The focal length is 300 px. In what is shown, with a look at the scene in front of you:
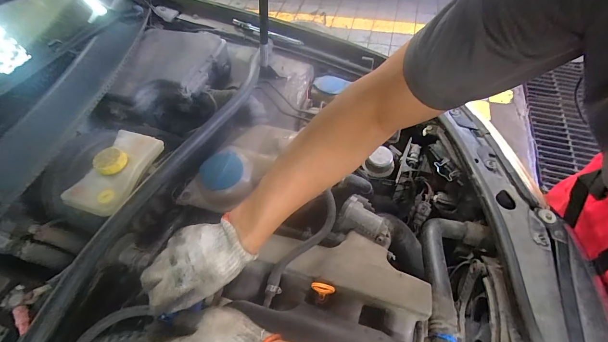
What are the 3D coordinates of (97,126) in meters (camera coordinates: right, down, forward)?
(-0.458, -0.100, 0.663)

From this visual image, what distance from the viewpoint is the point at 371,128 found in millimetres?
353

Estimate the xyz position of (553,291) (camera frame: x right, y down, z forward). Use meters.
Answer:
(0.418, 0.202, 0.499)

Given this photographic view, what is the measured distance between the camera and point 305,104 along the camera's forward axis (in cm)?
74.7

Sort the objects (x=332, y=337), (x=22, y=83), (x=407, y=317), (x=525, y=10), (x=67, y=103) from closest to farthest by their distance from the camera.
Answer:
(x=525, y=10) → (x=332, y=337) → (x=407, y=317) → (x=22, y=83) → (x=67, y=103)

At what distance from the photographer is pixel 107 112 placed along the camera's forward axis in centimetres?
66.1

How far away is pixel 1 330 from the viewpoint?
1.306ft

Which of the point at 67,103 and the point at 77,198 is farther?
the point at 67,103

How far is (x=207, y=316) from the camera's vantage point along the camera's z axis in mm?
367

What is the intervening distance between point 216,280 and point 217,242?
4.7 centimetres

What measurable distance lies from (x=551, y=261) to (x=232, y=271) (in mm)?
550

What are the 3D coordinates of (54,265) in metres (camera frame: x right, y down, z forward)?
(-0.413, 0.156, 0.494)

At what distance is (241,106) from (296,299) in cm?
38.8

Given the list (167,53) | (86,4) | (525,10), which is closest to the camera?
(525,10)

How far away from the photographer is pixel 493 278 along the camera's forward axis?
1.852 feet

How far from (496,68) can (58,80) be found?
0.747 meters

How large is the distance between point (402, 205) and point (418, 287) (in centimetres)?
34.7

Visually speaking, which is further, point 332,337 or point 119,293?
point 119,293

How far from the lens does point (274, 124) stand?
668mm

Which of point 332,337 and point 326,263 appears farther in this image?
point 326,263

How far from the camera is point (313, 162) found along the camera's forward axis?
1.219 ft

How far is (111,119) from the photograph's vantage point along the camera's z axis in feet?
2.200

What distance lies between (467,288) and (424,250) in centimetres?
15.6
